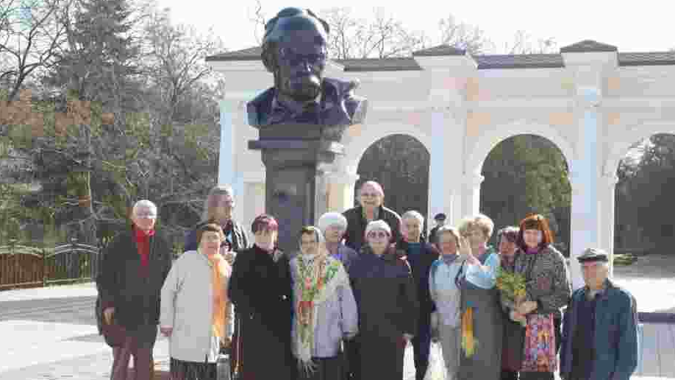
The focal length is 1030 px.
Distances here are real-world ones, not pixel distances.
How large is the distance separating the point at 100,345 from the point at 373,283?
6908 mm

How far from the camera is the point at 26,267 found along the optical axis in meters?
23.5

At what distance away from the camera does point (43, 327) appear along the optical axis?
15.2m

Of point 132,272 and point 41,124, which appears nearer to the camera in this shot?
point 132,272

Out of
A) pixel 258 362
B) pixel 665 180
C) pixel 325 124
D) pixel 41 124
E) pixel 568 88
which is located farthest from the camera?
pixel 665 180

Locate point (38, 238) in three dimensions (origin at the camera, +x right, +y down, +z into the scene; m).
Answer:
(-9.50, 1.55, 32.89)

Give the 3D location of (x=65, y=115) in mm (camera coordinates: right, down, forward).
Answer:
(-8077, -2191, 30658)

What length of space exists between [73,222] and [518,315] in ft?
87.3

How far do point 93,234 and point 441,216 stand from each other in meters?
17.1

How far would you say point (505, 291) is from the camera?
699 cm

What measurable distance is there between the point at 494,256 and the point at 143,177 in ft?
74.9

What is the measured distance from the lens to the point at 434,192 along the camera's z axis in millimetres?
22282

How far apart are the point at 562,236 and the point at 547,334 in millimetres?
38211

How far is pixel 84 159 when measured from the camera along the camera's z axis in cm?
3101

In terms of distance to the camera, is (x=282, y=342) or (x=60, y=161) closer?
(x=282, y=342)

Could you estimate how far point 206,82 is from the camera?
38162mm

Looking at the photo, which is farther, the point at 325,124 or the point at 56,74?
the point at 56,74

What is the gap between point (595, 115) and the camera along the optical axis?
21.5 meters

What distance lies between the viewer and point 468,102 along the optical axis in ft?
74.8

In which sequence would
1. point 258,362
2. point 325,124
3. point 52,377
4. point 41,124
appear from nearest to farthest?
point 258,362 → point 325,124 → point 52,377 → point 41,124

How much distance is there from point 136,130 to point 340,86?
23490 millimetres

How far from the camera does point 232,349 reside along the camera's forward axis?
719cm

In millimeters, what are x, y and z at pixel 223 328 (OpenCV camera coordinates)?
(-784, 952, 7147)
